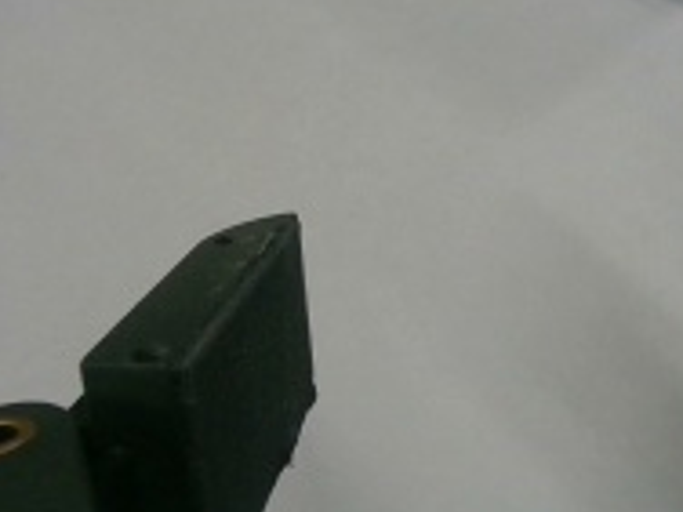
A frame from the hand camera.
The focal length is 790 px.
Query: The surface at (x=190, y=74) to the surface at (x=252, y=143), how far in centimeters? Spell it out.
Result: Four centimetres.
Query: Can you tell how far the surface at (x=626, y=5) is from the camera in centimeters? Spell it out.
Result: Nineteen centimetres.
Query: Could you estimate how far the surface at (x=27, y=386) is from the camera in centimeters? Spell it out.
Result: Twenty centimetres.
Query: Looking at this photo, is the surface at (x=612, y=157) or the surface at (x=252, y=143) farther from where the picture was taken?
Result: The surface at (x=252, y=143).
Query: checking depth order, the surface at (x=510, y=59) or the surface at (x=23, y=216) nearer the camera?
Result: The surface at (x=510, y=59).
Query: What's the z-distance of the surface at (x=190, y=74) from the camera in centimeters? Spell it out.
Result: Twenty-four centimetres.
